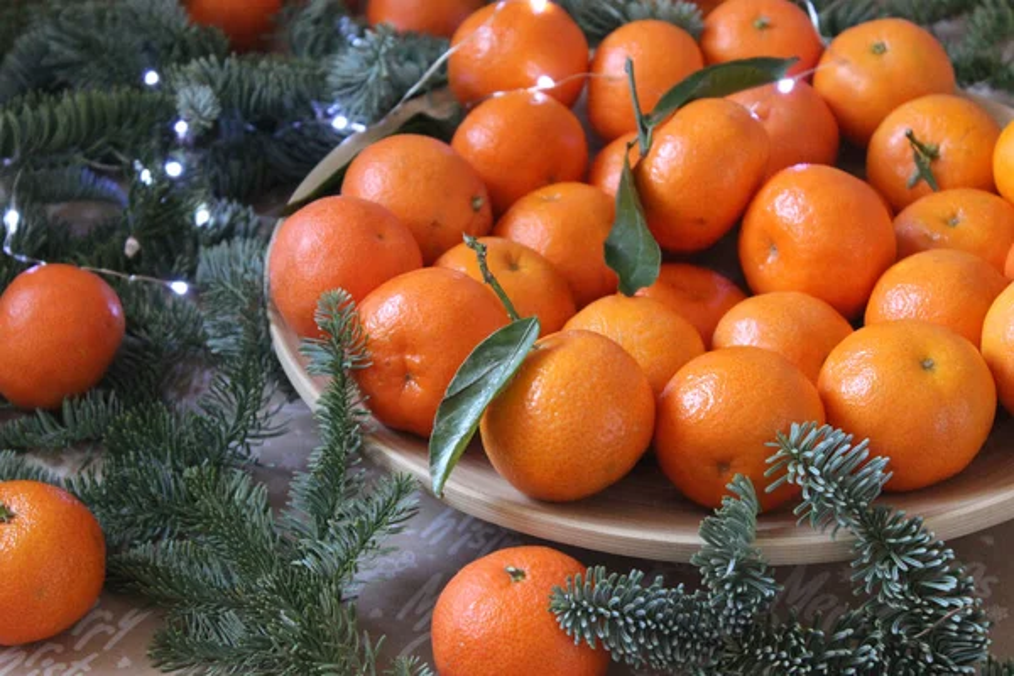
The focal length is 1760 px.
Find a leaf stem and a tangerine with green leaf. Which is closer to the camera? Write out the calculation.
Leaf stem: at (637, 110), depth ≈ 70.3 cm
Tangerine with green leaf: at (570, 418), depth ≈ 59.0 cm
Compare the depths: 59.0 < 70.3
Answer: tangerine with green leaf
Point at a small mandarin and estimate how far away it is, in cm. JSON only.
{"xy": [730, 421], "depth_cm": 59.3}
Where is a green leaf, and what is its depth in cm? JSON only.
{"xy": [475, 394], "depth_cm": 59.9}
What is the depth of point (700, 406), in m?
0.600
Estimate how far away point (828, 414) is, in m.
0.616
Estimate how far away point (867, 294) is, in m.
0.692
